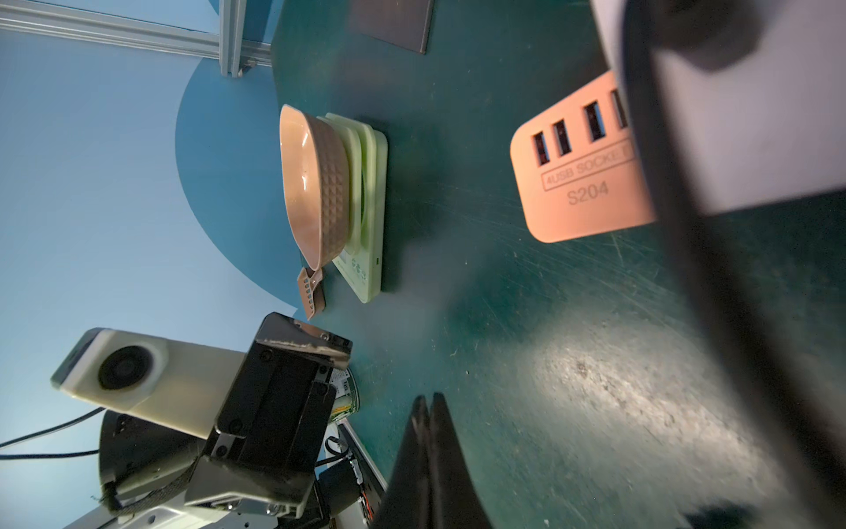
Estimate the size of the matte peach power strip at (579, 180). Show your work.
True span ≈ 4.8 cm
Edges: (557, 103), (594, 233)
Span in pixels = √((594 - 557)² + (233 - 103)²) = 135 px
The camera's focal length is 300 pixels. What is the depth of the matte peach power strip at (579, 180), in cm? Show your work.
Distance from the camera = focal length · true span / span in pixels = 300 · 4.8 / 135 = 10.7 cm
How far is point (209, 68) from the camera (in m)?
0.625
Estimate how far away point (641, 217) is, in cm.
9.7
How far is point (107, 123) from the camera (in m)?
0.555
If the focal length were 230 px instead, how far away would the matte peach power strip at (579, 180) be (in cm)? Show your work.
Distance from the camera = focal length · true span / span in pixels = 230 · 4.8 / 135 = 8.2 cm
